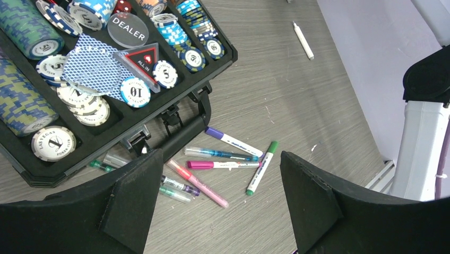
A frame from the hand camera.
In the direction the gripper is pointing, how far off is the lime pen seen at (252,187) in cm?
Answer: 9
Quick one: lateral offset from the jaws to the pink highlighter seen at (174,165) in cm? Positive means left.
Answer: 7
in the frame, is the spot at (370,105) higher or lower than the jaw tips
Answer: Higher
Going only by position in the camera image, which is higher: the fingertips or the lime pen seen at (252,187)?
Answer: The fingertips
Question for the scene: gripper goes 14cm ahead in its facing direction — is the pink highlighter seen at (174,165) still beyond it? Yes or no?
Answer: No
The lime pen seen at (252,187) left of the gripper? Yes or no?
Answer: No
